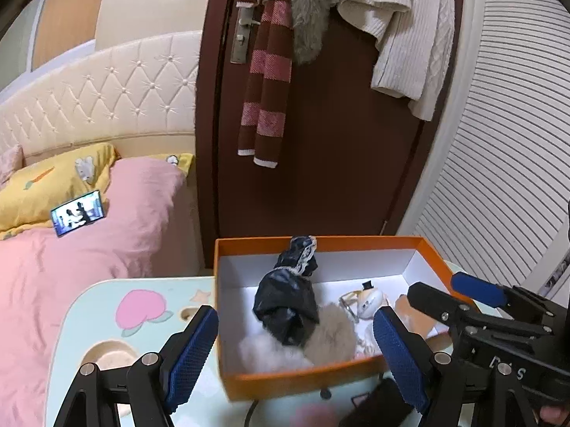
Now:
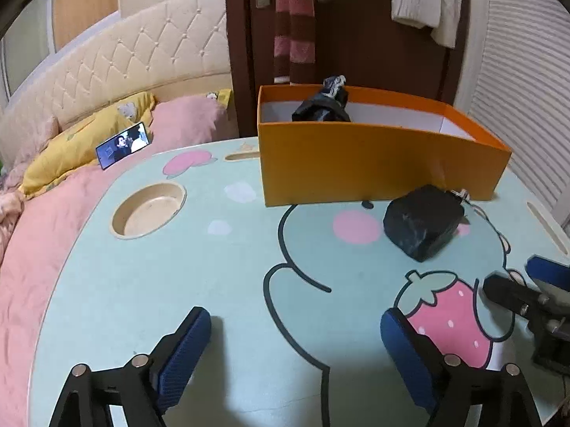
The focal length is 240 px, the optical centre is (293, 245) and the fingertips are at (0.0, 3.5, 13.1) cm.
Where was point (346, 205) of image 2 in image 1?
[306, 397]
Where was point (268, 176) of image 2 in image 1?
[229, 381]
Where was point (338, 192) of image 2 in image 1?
[299, 388]
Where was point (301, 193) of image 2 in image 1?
[262, 393]
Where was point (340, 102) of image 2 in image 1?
[307, 275]
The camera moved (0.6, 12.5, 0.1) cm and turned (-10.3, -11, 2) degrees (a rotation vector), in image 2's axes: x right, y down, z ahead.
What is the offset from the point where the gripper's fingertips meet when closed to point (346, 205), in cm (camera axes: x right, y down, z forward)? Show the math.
In image 1: (306, 397)
Lens distortion: too large to triangulate
Depth ~ 18.2 cm
Right of the camera ~ 4.2 cm
Down from the camera ~ -3.2 cm
Offset = (right, down, depth) - fingertips = (4.2, -3.2, 18.2) - (0.0, 3.5, 13.1) = (4.2, -6.7, 5.1) cm
If I closed now, would that point be between the fingertips? no
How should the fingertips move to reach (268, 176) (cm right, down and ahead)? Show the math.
In image 1: (229, 381)
Lens distortion: too large to triangulate
Depth ~ 15.9 cm
Right of the camera ~ -1.7 cm
Down from the camera ~ -4.8 cm
Offset = (right, down, depth) - fingertips = (-1.7, -4.8, 15.9) - (0.0, 3.5, 13.1) = (-1.7, -8.3, 2.8) cm
If I closed now, would that point be between the fingertips? no
